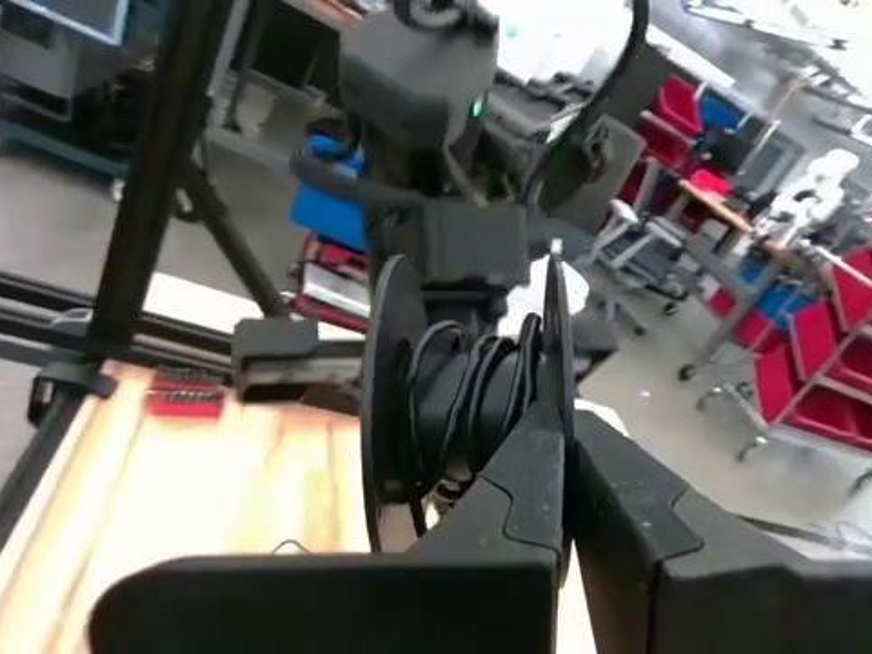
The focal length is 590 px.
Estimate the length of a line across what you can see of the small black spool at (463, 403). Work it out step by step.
True size ≈ 3.8 cm
Edges: (361, 404), (570, 402)
Size in the image = √((570 - 361)² + (404 - 402)²) = 209 px
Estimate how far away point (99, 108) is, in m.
2.207
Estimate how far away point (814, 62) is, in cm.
481.1
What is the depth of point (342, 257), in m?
2.161
